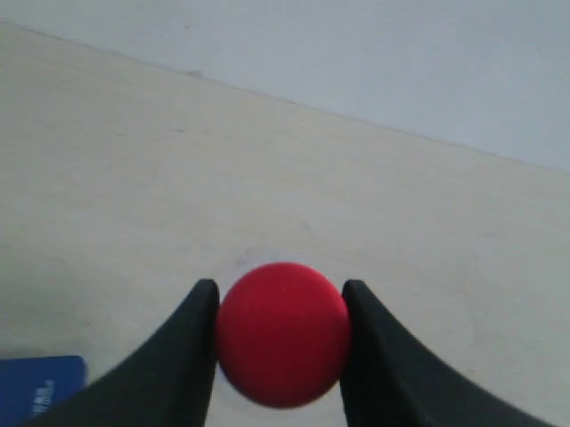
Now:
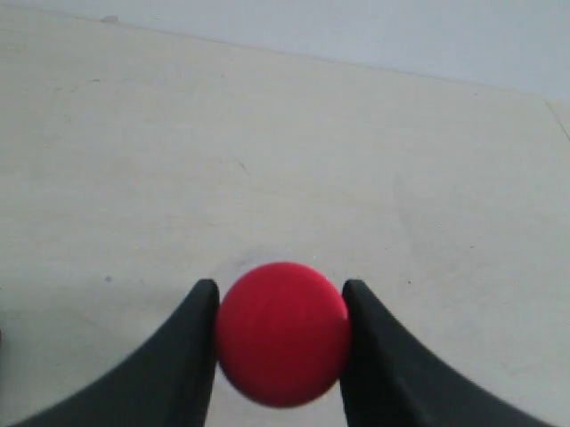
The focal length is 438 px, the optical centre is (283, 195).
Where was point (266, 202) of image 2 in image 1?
[326, 264]
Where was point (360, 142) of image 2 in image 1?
[421, 212]
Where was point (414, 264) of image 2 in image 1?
[470, 348]
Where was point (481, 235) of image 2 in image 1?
[542, 325]
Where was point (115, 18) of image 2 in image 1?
[202, 73]
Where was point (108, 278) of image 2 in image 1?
hidden
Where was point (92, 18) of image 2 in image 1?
[181, 71]
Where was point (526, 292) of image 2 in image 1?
out of view
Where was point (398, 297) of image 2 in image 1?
hidden
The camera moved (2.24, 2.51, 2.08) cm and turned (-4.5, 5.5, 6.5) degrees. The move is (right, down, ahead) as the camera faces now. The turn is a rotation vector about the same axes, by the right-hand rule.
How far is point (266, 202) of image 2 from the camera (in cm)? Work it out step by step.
Same point in image 1: (326, 264)
Lens distortion: small
With the camera's turn undone = (326, 264) rotated by (4.5, -5.5, -6.5) degrees = (289, 226)
Parallax in y = 226 - 202 = 24 px
Pixels from centre = 226 - 195 = 31 px
Depth = (focal length * move down - pixels from centre * move ahead) / parallax = (438 * 2.51 - 31 * 2.08) / 24 = (1099.38 - 64.48) / 24 = 1034.9 / 24 = 43.1 cm
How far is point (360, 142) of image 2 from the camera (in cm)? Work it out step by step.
Same point in image 1: (421, 212)
Lens distortion: small
With the camera's turn undone = (421, 212) rotated by (4.5, -5.5, -6.5) degrees = (375, 165)
Parallax in y = 165 - 142 = 23 px
Pixels from centre = 165 - 195 = -30 px
Depth = (focal length * move down - pixels from centre * move ahead) / parallax = (438 * 2.51 - (-30) * 2.08) / 23 = (1099.38 - (-62.4)) / 23 = 1161.78 / 23 = 50.5 cm
